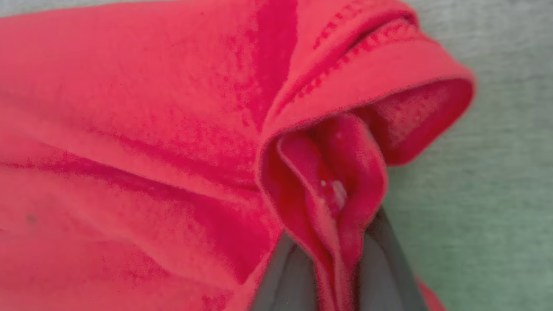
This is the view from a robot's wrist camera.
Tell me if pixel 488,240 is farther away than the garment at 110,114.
No
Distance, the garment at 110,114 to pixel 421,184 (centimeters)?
11.1 cm
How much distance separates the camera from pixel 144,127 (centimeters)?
12.3 cm
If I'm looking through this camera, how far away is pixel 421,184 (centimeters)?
8.9 cm
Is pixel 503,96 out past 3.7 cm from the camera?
Yes
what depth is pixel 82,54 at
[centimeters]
12.9 cm
